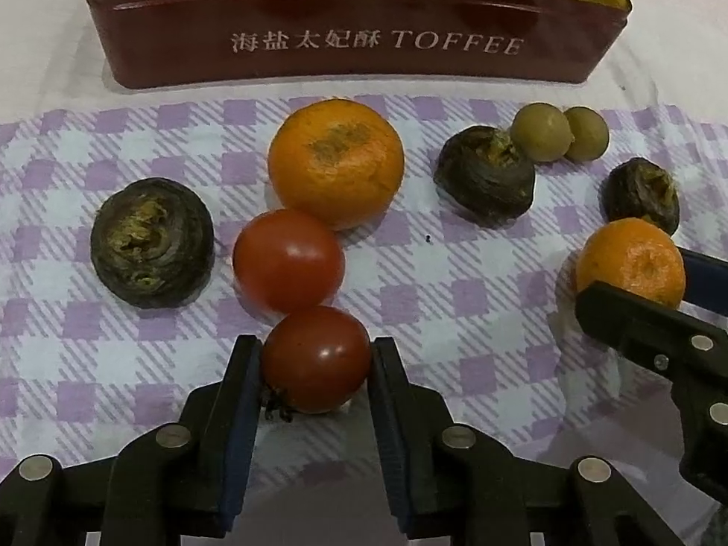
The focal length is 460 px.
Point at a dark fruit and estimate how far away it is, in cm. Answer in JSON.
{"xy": [151, 232], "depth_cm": 12.0}
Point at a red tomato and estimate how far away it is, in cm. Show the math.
Pixel: (287, 258)
Opposite edges: (236, 277), (339, 242)
Size in pixels = √((339 - 236)² + (277 - 242)²) = 109 px
Actual size ≈ 3.0 cm
Distance = focal length × actual size / size in pixels = 460 × 3.0 / 109 = 12.7 cm
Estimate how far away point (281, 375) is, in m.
0.11
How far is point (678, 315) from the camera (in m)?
0.10
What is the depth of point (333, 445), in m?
0.12
